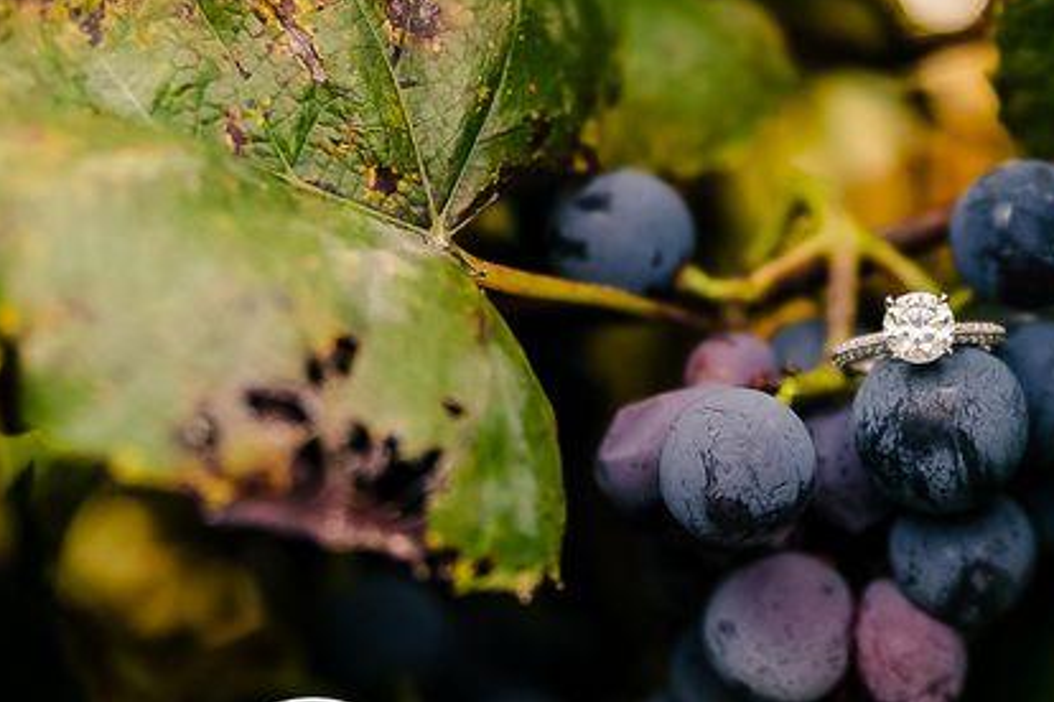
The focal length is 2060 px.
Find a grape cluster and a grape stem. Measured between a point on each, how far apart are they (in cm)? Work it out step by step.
Grape cluster: pixel (856, 481), depth ≈ 22.4 cm
Grape stem: pixel (574, 293), depth ≈ 22.5 cm
Gap across the image ≈ 3.7 cm
Depth gap = 22.5 − 22.4 = 0.1 cm
Total distance = √(gap across the image² + depth gap²) = √(3.7² + 0.1²) = 3.7 cm
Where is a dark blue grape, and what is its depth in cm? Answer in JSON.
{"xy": [940, 431], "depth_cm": 20.8}
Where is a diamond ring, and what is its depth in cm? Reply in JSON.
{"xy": [915, 334], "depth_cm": 21.0}
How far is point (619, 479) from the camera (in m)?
0.22
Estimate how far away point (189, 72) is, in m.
0.20
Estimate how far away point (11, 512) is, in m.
0.25
